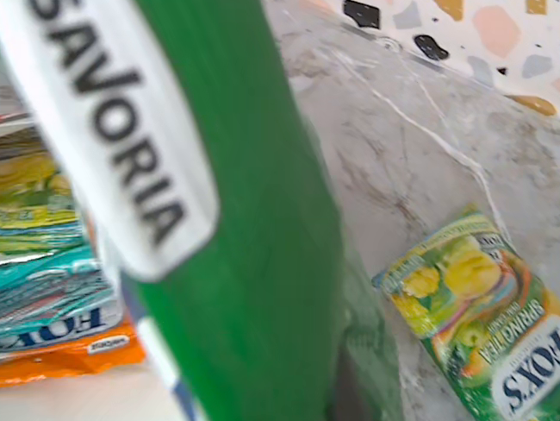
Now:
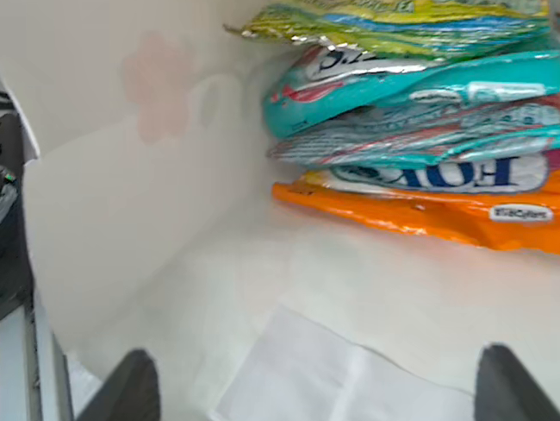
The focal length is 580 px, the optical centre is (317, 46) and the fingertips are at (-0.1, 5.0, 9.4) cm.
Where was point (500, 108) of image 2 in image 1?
[93, 274]
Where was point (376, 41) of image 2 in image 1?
[4, 243]
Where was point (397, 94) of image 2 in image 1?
[19, 279]
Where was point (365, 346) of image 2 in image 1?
out of view
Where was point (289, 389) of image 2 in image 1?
out of view
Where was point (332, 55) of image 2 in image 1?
out of view
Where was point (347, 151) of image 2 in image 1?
out of view
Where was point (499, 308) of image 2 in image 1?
[98, 412]
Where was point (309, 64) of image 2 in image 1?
out of view
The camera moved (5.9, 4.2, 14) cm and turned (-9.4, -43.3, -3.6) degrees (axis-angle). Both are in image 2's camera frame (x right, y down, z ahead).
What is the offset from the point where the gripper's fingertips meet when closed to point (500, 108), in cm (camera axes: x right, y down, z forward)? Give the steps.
Match in image 1: (93, 274)
Lens distortion: small, but non-square pixels can throw off triangulation
Depth ≈ 23.6 cm
Right of the camera = (x - centre x) × depth / focal length = (500 - 317) × 23.6 / 580 = 7.4 cm
Down from the camera = (y - centre y) × depth / focal length = (108 - 46) × 23.6 / 580 = 2.5 cm
Offset = (right, down, depth) - fingertips = (7.4, 2.5, 23.6) - (-0.1, 5.0, 9.4) = (7.5, -2.5, 14.2) cm
Would closing now pinch that exact spot? no
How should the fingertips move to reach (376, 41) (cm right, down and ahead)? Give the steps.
Match in image 1: (4, 243)
Lens distortion: small, but non-square pixels can throw off triangulation
Depth ≈ 24.8 cm
Right of the camera = (x - centre x) × depth / focal length = (376 - 317) × 24.8 / 580 = 2.5 cm
Down from the camera = (y - centre y) × depth / focal length = (41 - 46) × 24.8 / 580 = -0.2 cm
Offset = (right, down, depth) - fingertips = (2.5, -0.2, 24.8) - (-0.1, 5.0, 9.4) = (2.6, -5.2, 15.4) cm
Would closing now pinch that exact spot? no
